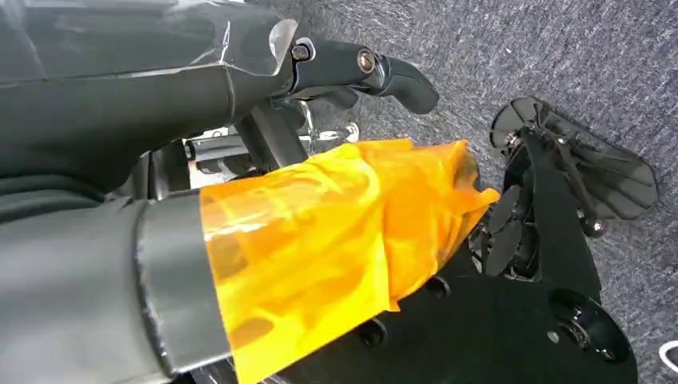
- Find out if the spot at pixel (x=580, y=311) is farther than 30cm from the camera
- No.
